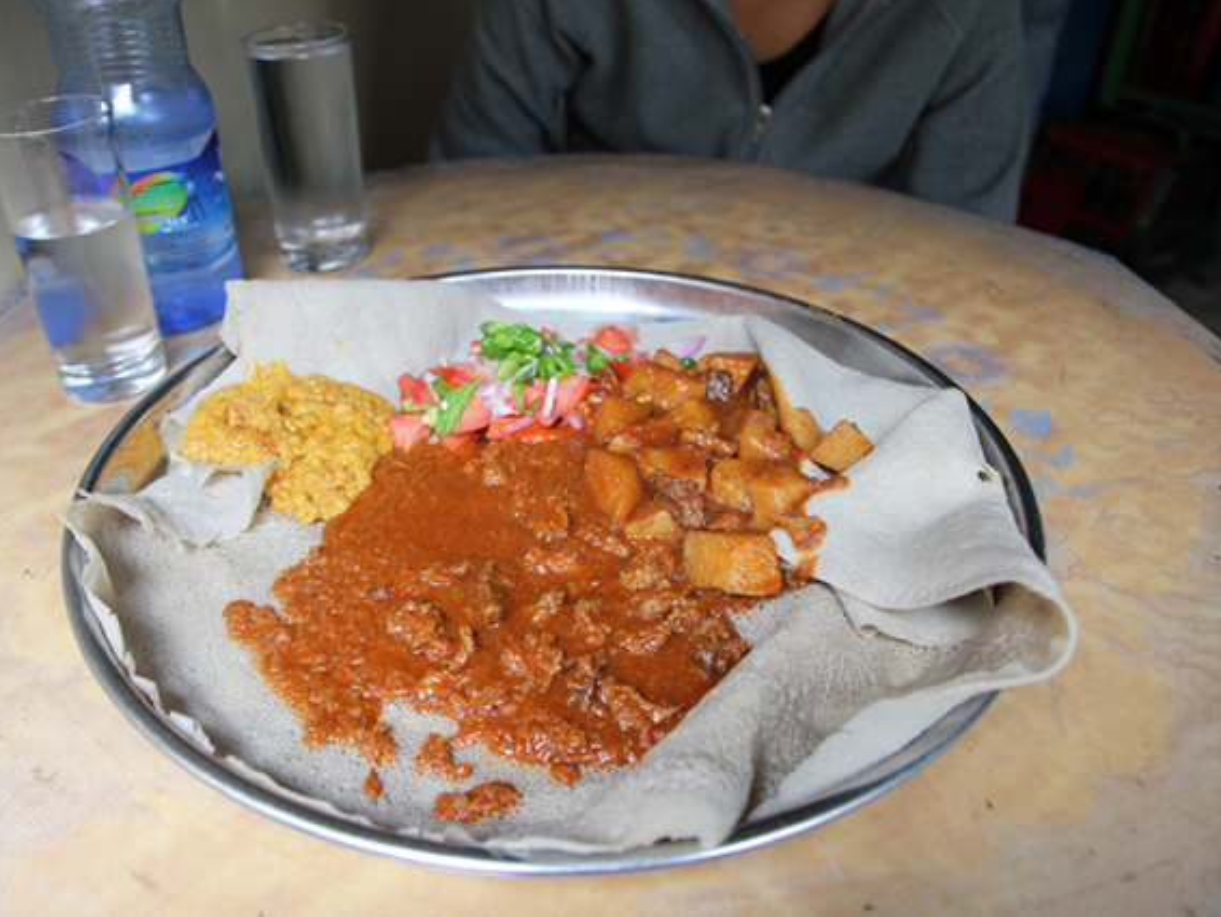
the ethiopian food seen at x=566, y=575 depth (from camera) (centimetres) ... 43.5
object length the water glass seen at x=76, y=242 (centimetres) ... 12.5
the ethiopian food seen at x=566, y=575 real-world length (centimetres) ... 34.2
